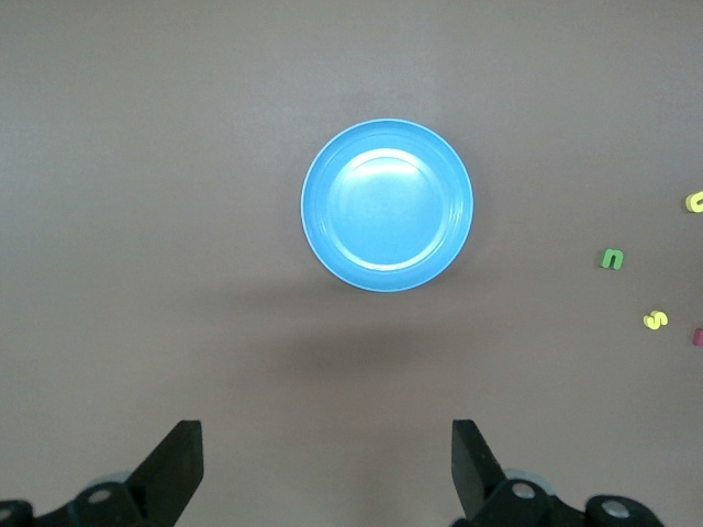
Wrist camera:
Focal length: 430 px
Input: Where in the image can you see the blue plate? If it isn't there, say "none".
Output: (387,204)
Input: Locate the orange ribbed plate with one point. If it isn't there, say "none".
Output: none
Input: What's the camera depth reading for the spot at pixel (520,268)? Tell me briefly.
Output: It's about 20.7 inches away.
